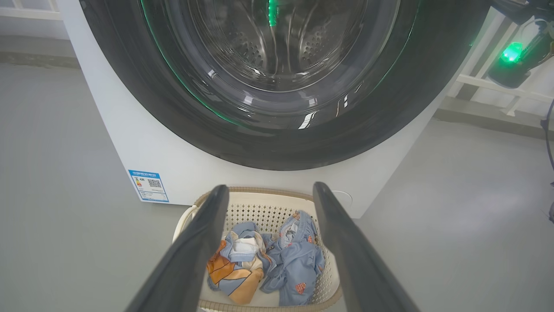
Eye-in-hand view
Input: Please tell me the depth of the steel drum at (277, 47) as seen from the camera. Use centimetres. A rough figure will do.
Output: It's about 34 cm away.
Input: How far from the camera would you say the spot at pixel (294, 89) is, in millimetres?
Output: Roughly 378 mm.
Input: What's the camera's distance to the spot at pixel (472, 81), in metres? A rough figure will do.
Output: About 1.15 m.
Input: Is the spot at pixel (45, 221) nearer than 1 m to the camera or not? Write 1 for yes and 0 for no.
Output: 1
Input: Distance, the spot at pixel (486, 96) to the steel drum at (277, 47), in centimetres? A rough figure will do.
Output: It comes to 149 cm.
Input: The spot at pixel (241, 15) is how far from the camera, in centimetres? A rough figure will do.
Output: Estimated at 31 cm.
